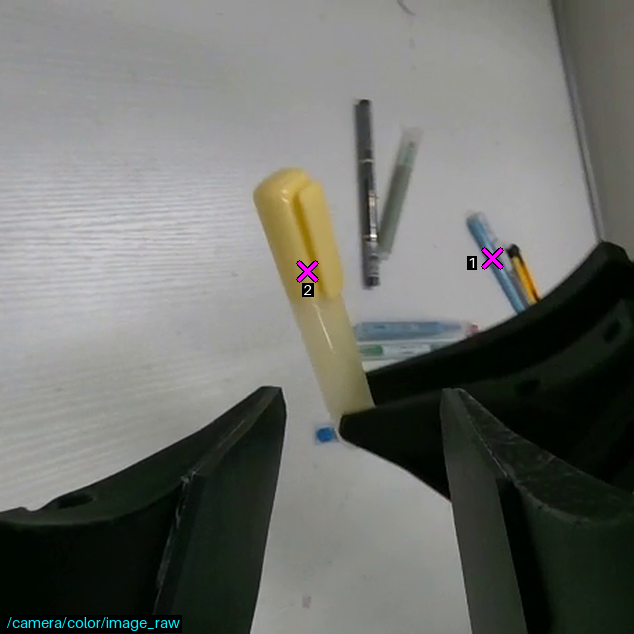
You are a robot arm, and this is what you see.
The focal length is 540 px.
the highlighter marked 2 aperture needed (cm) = 2.1
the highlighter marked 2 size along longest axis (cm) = 9.8
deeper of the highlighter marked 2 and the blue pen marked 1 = blue pen
